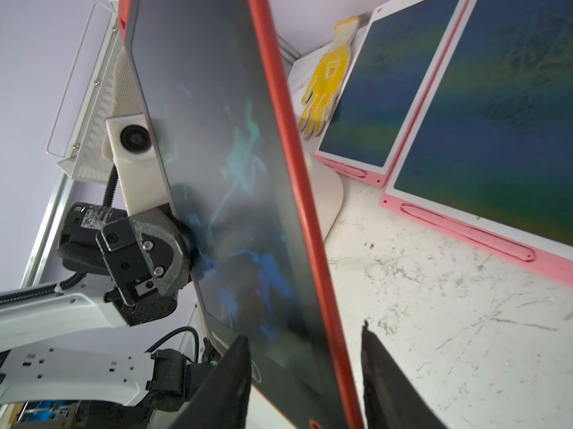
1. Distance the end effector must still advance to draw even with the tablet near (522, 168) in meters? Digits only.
0.135
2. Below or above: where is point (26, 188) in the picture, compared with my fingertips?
above
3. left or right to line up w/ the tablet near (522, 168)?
right
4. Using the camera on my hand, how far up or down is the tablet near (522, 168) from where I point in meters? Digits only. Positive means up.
0.026
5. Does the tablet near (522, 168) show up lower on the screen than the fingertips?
no
